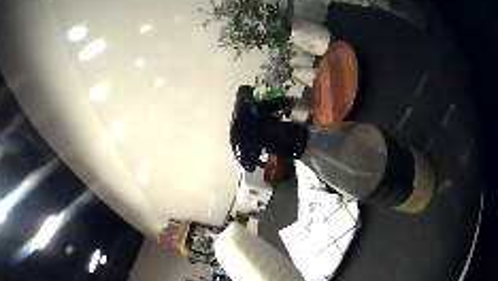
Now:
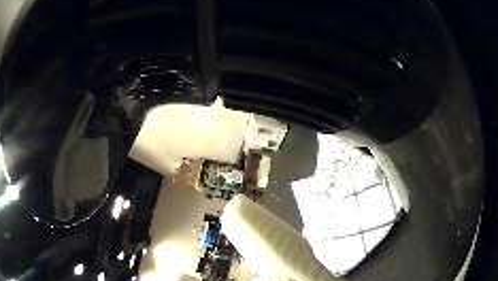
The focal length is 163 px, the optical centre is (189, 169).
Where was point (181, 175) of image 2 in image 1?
[167, 236]
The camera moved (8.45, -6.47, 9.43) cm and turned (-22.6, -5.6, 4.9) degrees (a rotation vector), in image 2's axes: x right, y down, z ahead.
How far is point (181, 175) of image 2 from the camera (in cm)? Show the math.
Match in image 1: (167, 236)
Lens distortion: small
Without the rotation = (167, 236) rotated by (22.6, 5.6, -4.9) degrees = (187, 169)
Parallax in x = 187 - 181 = 6 px, too small to triangulate
Depth: about 290.4 cm
